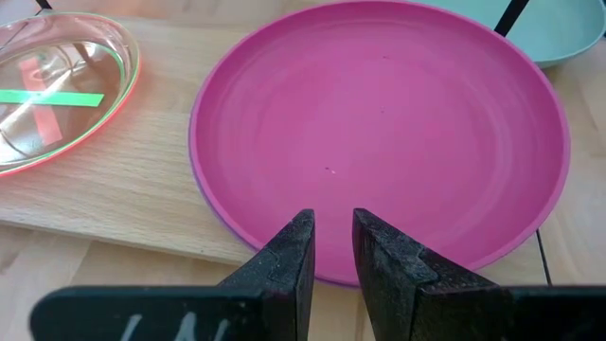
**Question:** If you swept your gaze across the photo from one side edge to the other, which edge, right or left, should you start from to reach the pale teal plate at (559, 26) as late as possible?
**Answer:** Left.

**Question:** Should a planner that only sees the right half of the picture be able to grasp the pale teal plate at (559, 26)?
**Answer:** Yes.

